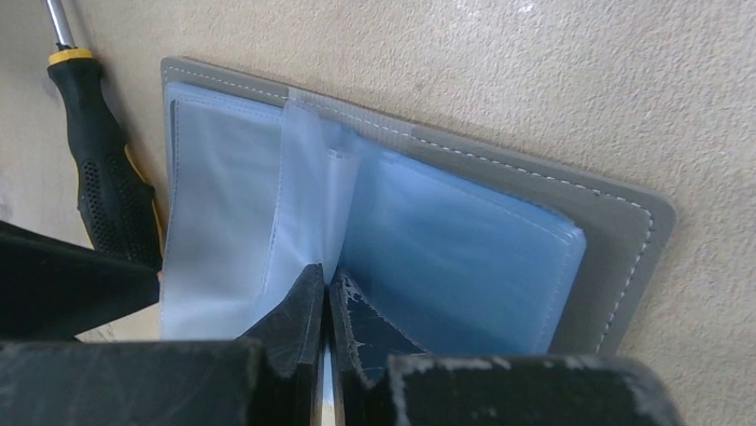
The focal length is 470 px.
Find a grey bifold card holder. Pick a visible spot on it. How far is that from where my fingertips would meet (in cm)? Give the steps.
Where the fingertips would meet: pixel (329, 280), depth ≈ 14.8 cm
Grey bifold card holder: pixel (495, 245), depth ≈ 10.7 cm
Ahead = object depth - fingertip depth = 10.7 - 14.8 = -4.1 cm
Right of the fingertips ≈ 3.9 cm
Down from the fingertips ≈ -1.5 cm
Straight-line distance = √(ahead² + right² + down²) = √((-4.1)² + 3.9² + (-1.5)²) = 5.9 cm
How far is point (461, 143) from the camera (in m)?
0.115
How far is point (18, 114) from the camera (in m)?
0.275
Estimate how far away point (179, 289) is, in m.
0.175
